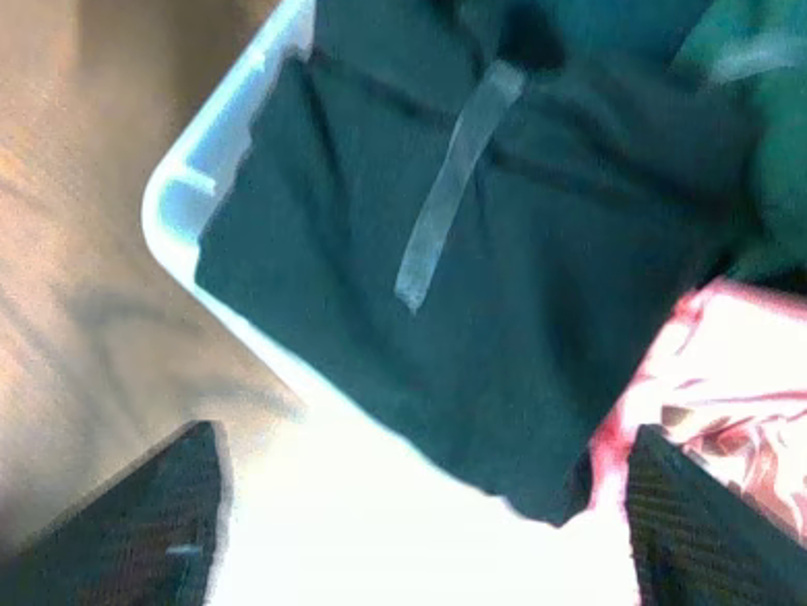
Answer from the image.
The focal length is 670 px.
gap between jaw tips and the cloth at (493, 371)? 5.0 inches
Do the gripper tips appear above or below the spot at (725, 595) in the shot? above
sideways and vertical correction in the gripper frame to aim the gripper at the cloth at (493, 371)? 0.9 inches to the right; 2.4 inches down
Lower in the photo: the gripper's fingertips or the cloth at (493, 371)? the gripper's fingertips
